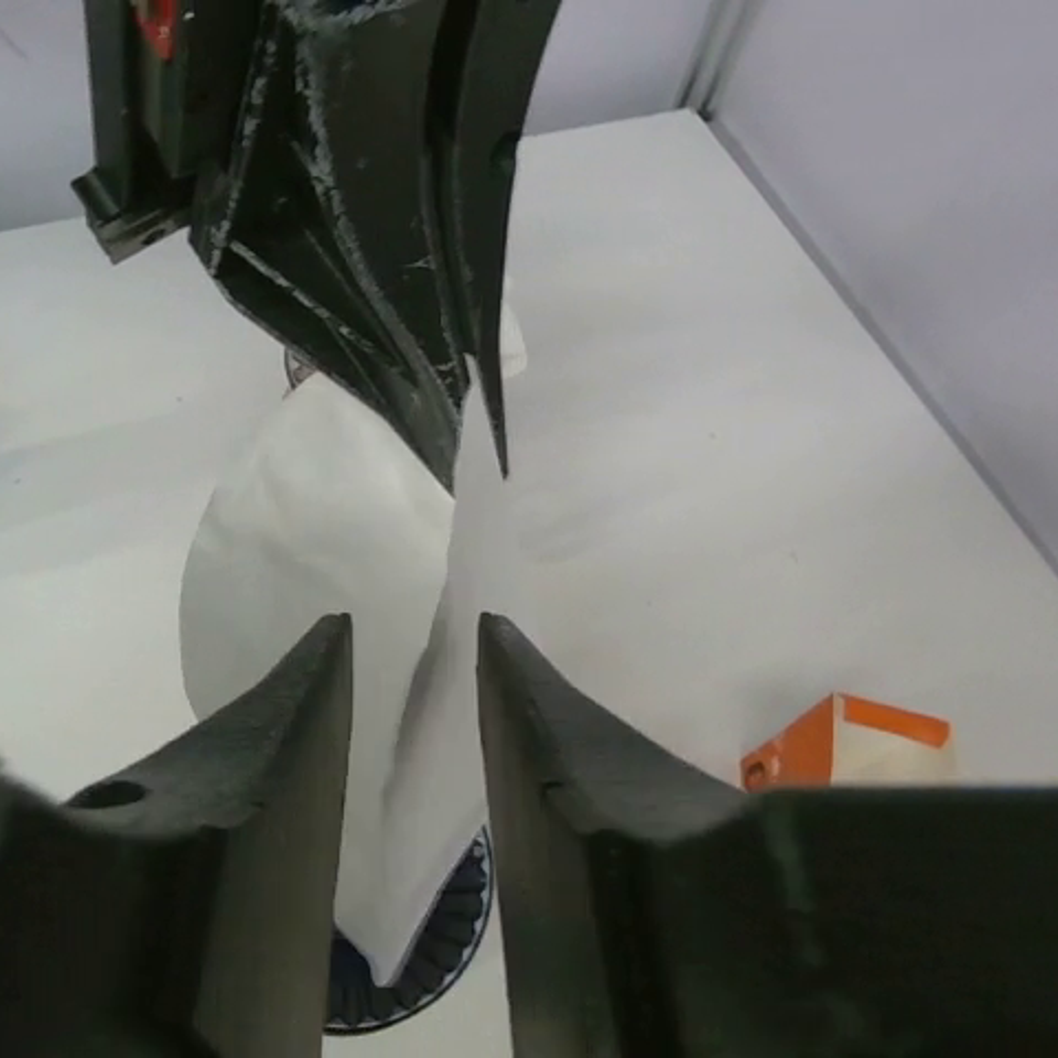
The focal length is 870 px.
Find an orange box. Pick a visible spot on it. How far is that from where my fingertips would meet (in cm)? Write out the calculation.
Where the fingertips would meet: pixel (413, 632), depth: about 14.9 cm
Orange box: pixel (847, 739), depth: about 39.0 cm
Ahead = object depth - fingertip depth = 39.0 - 14.9 = 24.1 cm
Right of the fingertips: about 19.6 cm
Down from the fingertips: about 7.6 cm
Total distance = sqrt(ahead^2 + right^2 + down^2) = sqrt(24.1^2 + 19.6^2 + 7.6^2) = 32.0 cm
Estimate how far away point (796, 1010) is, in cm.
3.1
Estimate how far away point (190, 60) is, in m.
0.125
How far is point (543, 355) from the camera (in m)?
0.649
